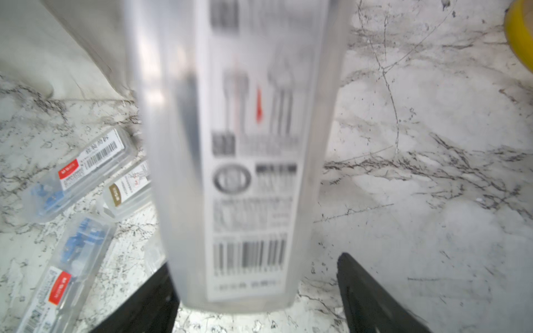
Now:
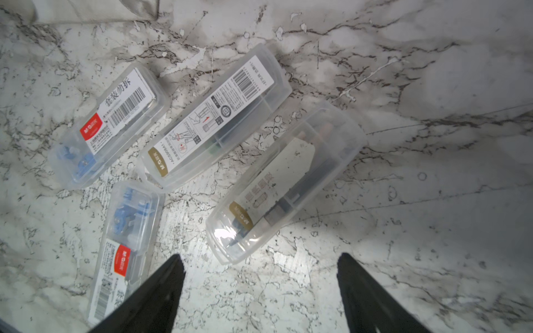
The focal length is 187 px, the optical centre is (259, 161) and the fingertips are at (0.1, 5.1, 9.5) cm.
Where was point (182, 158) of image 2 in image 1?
[135, 191]
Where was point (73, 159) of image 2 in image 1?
[44, 196]
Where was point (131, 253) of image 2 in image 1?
[70, 279]
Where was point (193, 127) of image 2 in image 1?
[147, 168]
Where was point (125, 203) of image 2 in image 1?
[79, 232]
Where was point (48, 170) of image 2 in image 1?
[17, 208]
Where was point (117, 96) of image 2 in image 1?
[95, 147]
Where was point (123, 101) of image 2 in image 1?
[99, 150]
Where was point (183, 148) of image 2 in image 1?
[136, 183]
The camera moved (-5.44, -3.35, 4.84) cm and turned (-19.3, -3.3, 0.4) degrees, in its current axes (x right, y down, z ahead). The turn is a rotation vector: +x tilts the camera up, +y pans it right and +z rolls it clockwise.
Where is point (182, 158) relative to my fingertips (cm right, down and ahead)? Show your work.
Same point in image 1: (135, 191)
Lens distortion: small
Without the rotation = (135, 191) rotated by (19.3, 3.3, -0.4) degrees = (150, 128)
Parallax in x = 150 - 182 = -32 px
Pixels from centre = 150 - 259 = -109 px
Depth = (focal length * move right - pixels from centre * move ahead) / parallax = (187 * (-5.44) - (-109) * 4.84) / (-32) = (-1017.28 - (-527.56)) / (-32) = -489.72 / (-32) = 15.3 cm
Right of the camera = (x - centre x) * depth / focal length = (182 - 259) * 15.3 / 187 = -6.3 cm
Down from the camera = (y - centre y) * depth / focal length = (158 - 161) * 15.3 / 187 = -0.2 cm
From the fingertips = (right, down, depth) - fingertips = (-6.3, -0.2, 15.3) - (0.1, 5.1, 9.5) = (-6.4, -5.3, 5.8) cm
Between the fingers? no
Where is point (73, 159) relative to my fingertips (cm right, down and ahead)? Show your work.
Same point in image 1: (44, 196)
Lens distortion: small, but non-square pixels can throw off triangulation
Depth by eye: about 16.6 cm
Right of the camera = (x - centre x) * depth / focal length = (73 - 259) * 16.6 / 187 = -16.5 cm
Down from the camera = (y - centre y) * depth / focal length = (159 - 161) * 16.6 / 187 = -0.2 cm
From the fingertips = (right, down, depth) - fingertips = (-16.5, -0.2, 16.6) - (0.1, 5.1, 9.5) = (-16.6, -5.3, 7.1) cm
Between the fingers? no
